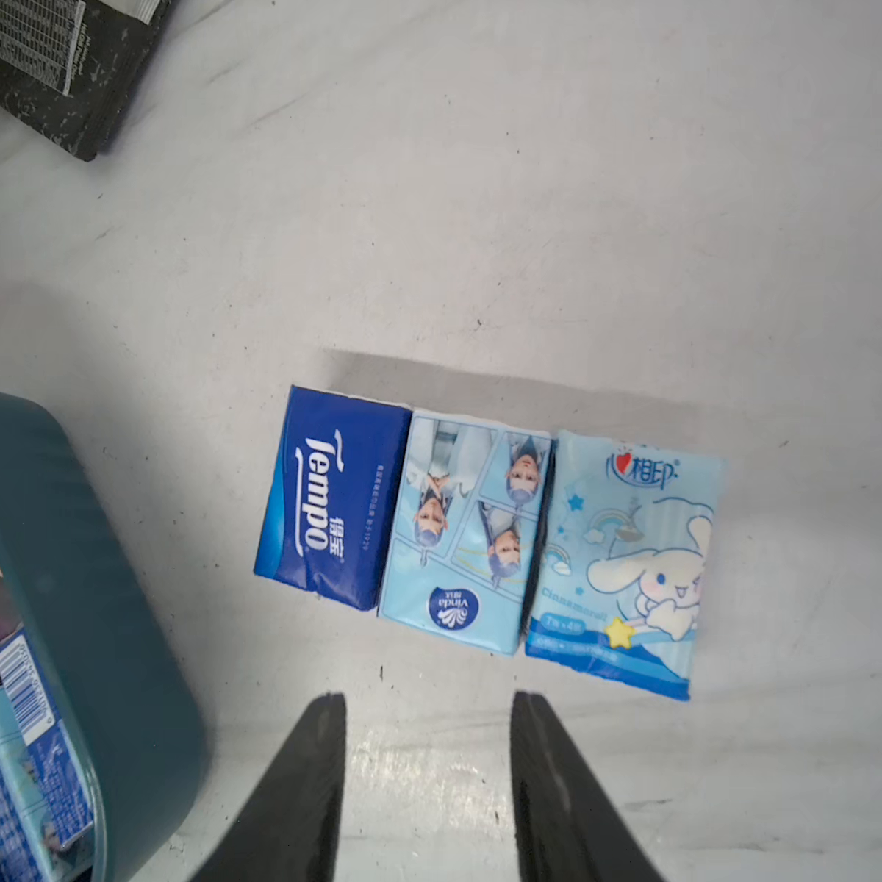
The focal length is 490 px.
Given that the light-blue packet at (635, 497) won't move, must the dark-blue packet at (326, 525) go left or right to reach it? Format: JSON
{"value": "right"}
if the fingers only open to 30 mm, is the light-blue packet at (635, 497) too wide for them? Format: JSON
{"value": true}
